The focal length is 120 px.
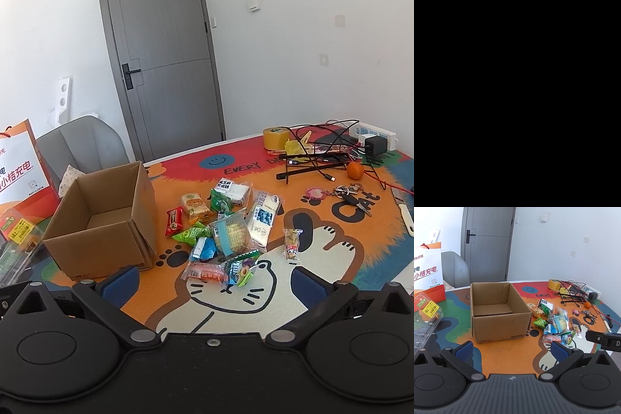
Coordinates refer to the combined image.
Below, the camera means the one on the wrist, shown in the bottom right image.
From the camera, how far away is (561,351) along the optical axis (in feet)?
0.358

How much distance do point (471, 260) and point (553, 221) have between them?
1399mm

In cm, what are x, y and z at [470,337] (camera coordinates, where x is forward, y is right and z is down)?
(33.1, -14.3, 8.1)

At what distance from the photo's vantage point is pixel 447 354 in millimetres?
76

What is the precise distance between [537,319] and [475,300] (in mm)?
245

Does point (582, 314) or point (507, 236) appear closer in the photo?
point (582, 314)

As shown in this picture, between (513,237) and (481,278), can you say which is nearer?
(513,237)

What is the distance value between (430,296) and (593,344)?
0.688 m

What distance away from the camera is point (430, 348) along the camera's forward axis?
262 millimetres

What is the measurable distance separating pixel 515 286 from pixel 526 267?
1.089 m

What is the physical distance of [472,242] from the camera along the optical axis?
158.2 cm

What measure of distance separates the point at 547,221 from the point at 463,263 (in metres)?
1.052

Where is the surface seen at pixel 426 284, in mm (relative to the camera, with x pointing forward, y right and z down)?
(365, -366, -109)

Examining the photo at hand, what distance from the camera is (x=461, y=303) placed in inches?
18.51

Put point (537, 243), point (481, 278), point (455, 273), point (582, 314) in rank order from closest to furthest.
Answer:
point (582, 314) → point (455, 273) → point (537, 243) → point (481, 278)

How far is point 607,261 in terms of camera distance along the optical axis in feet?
2.138

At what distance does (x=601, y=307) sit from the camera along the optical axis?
0.663m

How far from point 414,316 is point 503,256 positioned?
1.978 m

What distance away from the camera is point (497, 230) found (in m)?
1.655

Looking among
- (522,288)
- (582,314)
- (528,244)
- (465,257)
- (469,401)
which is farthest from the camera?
(465,257)

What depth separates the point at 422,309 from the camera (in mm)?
275

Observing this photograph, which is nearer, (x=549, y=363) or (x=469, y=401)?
(x=469, y=401)

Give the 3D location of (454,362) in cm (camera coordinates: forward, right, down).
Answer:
(6.8, -4.3, 3.6)
